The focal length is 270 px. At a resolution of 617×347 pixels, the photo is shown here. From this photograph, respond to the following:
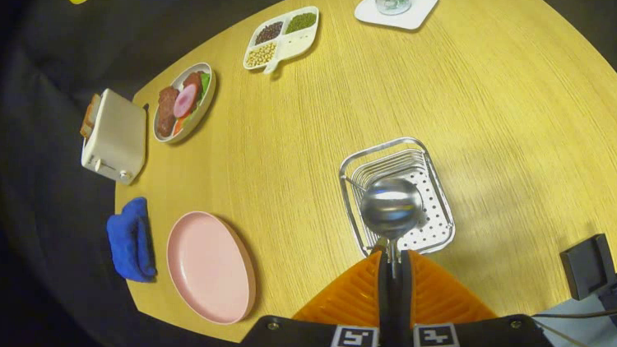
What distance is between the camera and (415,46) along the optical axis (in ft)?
1.083

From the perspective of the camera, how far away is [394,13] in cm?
35.8

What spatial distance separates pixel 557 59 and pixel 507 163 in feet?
0.684

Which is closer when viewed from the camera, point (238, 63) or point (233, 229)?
point (233, 229)

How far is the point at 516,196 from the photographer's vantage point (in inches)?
8.64

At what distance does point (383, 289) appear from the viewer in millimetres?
103

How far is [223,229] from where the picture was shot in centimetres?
38.1

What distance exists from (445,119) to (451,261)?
0.190 metres

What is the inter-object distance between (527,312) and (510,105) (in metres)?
0.283

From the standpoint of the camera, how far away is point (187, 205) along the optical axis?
462mm

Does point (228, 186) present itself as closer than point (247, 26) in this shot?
Yes

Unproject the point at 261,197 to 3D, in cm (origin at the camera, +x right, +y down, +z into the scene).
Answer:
(-6.9, 3.9, 38.2)

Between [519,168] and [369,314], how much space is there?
254 mm

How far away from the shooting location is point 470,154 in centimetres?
25.7

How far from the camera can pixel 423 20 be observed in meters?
0.336

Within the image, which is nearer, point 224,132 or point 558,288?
point 558,288

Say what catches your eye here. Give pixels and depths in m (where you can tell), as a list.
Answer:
- wire cutlery holder [431, 172]
- steel spoon [391, 205]
- blue cloth [131, 240]
- toaster [113, 136]
- pink plate [209, 266]: 0.390 m

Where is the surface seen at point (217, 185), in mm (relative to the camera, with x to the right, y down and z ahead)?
(-153, 25, 434)
